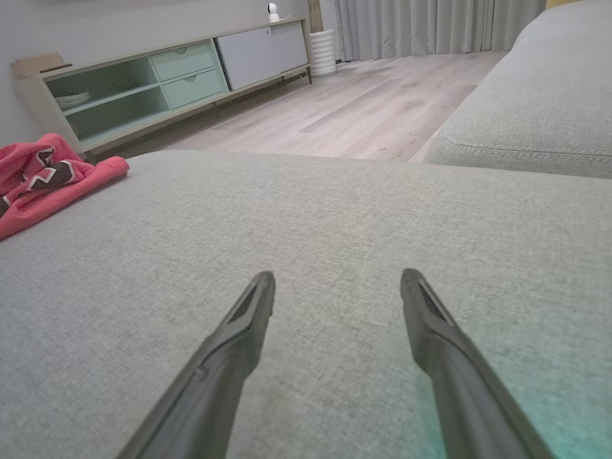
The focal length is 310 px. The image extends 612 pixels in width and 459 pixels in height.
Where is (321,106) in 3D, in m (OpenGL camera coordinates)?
(0.105, 0.788, -2.097)

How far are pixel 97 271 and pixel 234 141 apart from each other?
5.610 feet

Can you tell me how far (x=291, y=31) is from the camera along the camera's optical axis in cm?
257.4

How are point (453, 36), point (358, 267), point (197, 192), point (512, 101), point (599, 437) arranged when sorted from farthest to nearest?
point (453, 36) > point (512, 101) > point (197, 192) > point (358, 267) > point (599, 437)

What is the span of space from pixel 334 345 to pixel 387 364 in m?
0.020

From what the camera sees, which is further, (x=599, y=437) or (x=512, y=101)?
(x=512, y=101)

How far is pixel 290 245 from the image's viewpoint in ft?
0.563

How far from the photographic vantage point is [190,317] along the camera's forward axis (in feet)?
0.461

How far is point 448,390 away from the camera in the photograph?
62mm

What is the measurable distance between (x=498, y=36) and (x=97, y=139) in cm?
319.7

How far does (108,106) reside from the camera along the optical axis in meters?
1.867

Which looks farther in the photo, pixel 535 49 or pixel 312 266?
pixel 535 49

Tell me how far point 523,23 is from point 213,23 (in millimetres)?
2507

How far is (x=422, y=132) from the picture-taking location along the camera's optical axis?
1.380 metres

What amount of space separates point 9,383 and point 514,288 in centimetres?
21.4

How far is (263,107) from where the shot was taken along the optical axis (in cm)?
241.8

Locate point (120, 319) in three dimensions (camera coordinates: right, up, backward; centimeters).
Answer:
(-8.8, -4.3, -15.2)

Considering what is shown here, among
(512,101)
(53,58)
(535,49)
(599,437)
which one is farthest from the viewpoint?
(53,58)

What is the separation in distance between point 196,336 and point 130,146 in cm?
227.8

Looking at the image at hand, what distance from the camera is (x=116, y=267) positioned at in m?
0.194

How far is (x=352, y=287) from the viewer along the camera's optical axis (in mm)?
133

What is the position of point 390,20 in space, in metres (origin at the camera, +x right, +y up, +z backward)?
(0.847, 2.092, -3.217)
